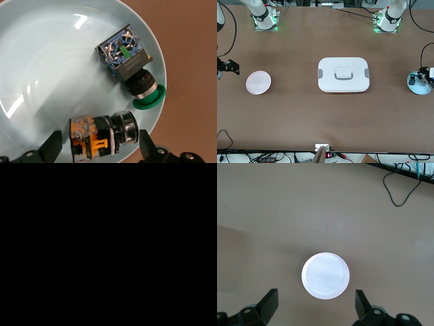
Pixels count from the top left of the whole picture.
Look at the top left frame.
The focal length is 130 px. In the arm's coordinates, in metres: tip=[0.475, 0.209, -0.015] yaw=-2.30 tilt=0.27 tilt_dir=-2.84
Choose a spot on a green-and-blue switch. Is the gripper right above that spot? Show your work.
Green-and-blue switch: pixel (127, 56)
Spot straight below the gripper: (101, 132)
Error right in the picture ≈ 0.021 m
Error up in the picture ≈ 0.094 m
Picture right, in the arm's axes = (cos(yaw), sin(yaw)) = (cos(-2.30), sin(-2.30)) = (-0.666, -0.746)
Picture up, in the arm's axes = (-sin(yaw), cos(yaw)) = (0.746, -0.666)
Move = error right × picture right + error up × picture up = 0.021 × (-0.666, -0.746) + 0.094 × (0.746, -0.666) = (0.056, -0.078) m
Goal = tip + move = (0.475, 0.209) + (0.056, -0.078) = (0.531, 0.131) m
Distance to move = √(0.056² + (-0.078)²) = 0.096 m
Lined up (within 0.02 m)? 0.096 ≥ 0.02, so no
